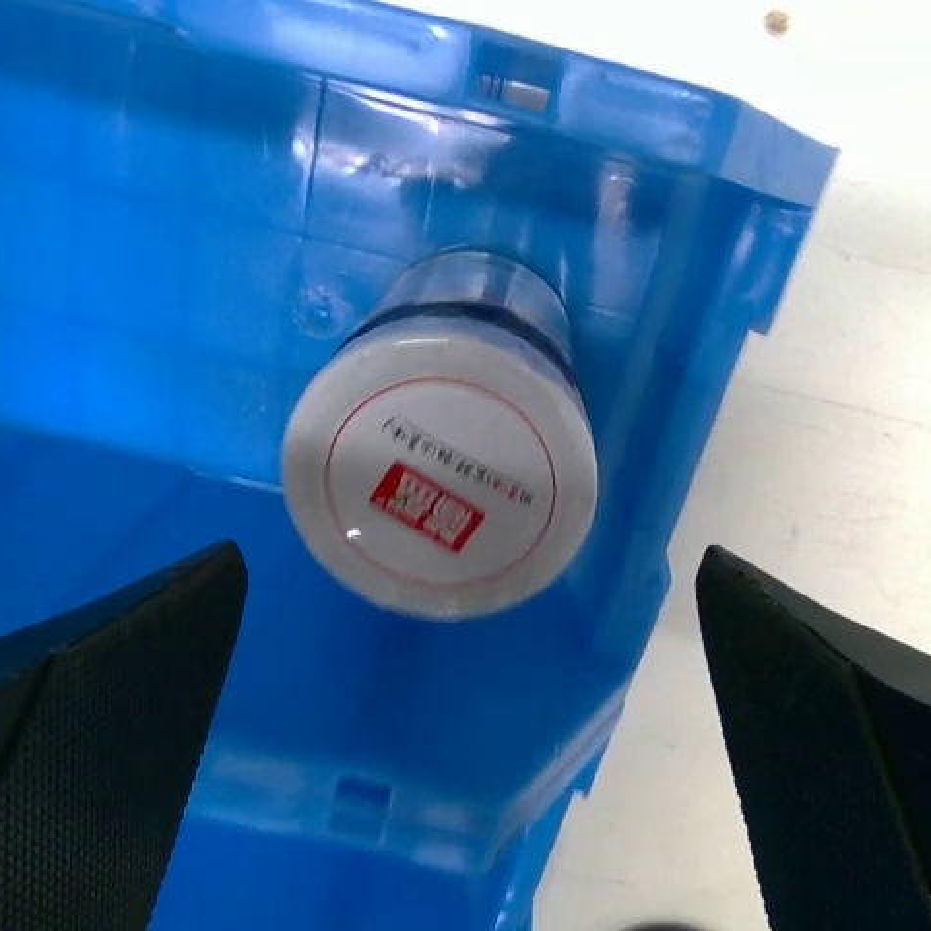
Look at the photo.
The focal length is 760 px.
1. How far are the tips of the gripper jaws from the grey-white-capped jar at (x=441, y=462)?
0.021 m.
